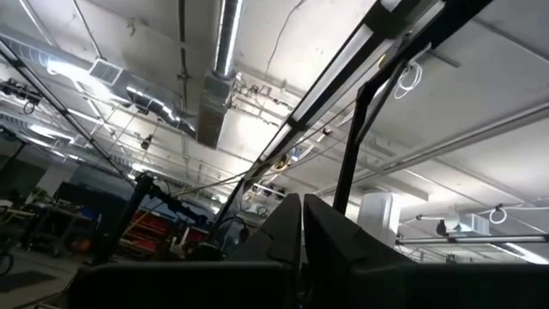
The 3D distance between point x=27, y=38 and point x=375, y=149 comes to 358.9 centimeters.
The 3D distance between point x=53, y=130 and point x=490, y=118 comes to 567.2 centimeters.
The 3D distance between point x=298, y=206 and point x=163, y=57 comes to 278.1 centimeters.
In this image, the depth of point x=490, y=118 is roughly 190.3 centimeters.
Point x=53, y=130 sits 443.0 centimeters from the camera.
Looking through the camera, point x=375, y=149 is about 267.3 centimeters away.
